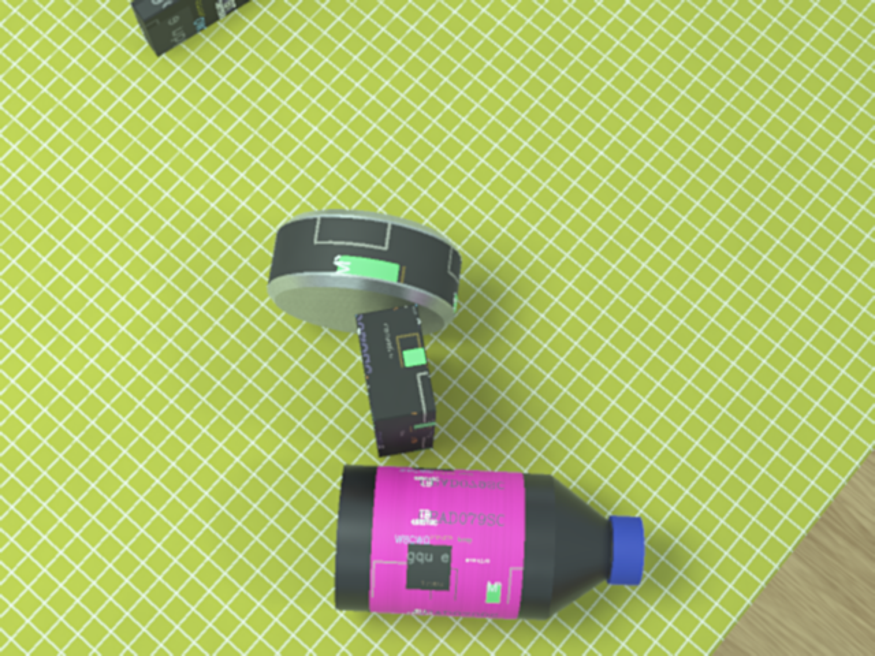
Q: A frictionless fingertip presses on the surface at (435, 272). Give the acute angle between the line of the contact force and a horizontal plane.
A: approx. 41 degrees
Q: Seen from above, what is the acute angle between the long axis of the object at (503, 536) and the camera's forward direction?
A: approx. 89 degrees
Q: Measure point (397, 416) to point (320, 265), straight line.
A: approx. 7 centimeters
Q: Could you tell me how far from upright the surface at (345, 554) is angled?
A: approx. 71 degrees
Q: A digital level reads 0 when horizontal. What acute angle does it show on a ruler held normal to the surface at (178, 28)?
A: approx. 0 degrees
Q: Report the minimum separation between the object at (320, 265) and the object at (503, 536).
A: approx. 6 centimeters
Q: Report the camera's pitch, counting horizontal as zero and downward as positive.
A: approx. 75 degrees
